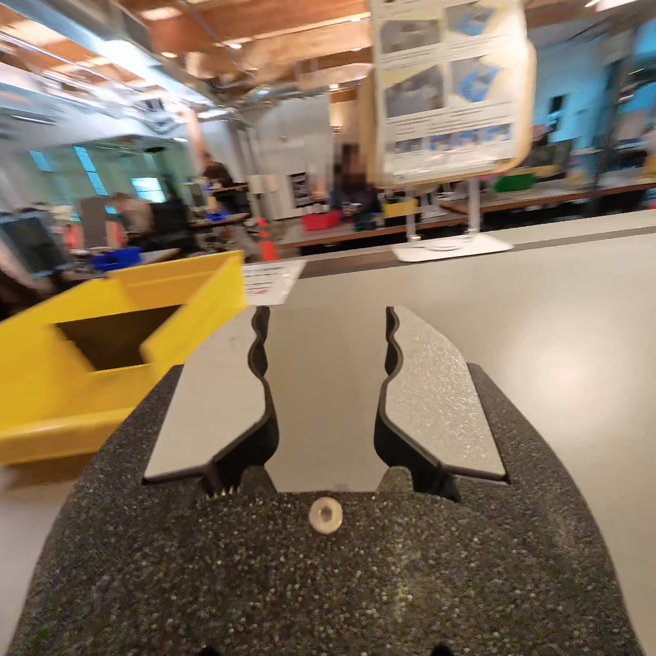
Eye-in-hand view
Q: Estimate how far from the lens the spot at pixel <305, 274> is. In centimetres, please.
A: 62.2 cm
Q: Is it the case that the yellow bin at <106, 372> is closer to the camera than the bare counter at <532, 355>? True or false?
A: false
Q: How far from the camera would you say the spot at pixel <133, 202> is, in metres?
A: 3.108 m
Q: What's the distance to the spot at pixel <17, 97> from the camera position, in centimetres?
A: 454.3 cm
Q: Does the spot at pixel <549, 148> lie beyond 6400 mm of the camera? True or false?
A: false
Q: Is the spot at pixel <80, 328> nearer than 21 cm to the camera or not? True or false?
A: false
